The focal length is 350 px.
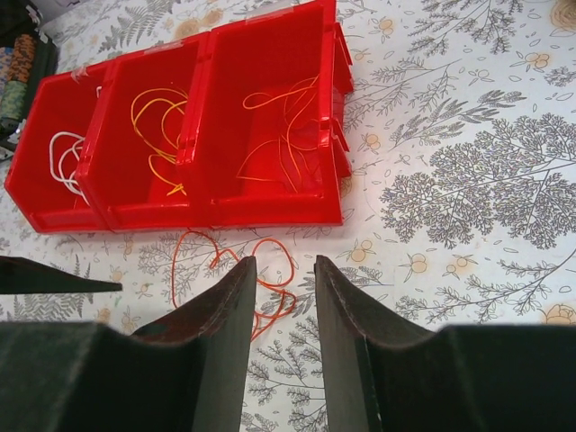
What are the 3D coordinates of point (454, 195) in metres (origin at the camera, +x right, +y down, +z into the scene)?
(0.130, -0.019, 0.275)

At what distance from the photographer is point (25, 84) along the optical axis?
1.720ft

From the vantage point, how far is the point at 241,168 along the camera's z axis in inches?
13.78

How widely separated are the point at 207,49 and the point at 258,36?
0.158 ft

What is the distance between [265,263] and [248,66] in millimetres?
195

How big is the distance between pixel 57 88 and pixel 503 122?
0.470 meters

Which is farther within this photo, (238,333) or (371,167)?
(371,167)

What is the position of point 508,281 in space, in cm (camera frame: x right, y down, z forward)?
(15.3, 4.3, 24.3)

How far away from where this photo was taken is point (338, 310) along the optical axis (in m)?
0.090

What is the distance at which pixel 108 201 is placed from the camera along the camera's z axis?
1.136 feet

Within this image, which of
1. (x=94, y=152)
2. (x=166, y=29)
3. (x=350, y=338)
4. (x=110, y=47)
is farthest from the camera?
(x=110, y=47)

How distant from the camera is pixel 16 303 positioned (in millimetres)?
428

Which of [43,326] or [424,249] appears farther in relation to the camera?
[424,249]

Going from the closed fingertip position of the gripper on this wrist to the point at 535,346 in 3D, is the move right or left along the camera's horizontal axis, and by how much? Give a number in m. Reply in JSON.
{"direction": "right", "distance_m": 0.024}

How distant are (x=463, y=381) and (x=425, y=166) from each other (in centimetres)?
28.5

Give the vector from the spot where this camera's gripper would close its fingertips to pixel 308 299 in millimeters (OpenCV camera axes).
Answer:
(18, 47, 144)

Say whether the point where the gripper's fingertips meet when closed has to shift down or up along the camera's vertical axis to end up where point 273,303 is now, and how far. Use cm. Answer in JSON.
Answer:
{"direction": "down", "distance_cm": 5.3}

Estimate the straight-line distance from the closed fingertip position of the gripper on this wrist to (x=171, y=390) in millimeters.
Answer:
101

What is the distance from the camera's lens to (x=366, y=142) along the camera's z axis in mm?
319

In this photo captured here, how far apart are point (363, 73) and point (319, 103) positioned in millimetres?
119

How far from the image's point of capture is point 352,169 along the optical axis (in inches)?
12.41

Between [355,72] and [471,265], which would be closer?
[471,265]

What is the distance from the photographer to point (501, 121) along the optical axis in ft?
0.916

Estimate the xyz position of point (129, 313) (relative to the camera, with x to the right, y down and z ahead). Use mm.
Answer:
(-162, 95, 358)

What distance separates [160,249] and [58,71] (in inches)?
16.32

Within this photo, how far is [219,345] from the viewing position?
0.070m

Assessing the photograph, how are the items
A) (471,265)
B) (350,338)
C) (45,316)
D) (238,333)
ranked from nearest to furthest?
1. (350,338)
2. (238,333)
3. (471,265)
4. (45,316)
